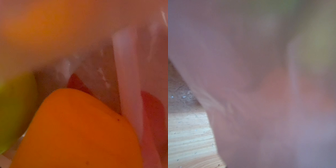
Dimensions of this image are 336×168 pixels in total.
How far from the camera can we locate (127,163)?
81 millimetres

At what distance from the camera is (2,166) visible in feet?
0.349

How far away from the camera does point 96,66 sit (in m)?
0.121

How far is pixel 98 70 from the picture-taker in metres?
0.122

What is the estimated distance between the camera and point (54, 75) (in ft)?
0.398

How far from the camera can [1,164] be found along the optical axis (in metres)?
0.107
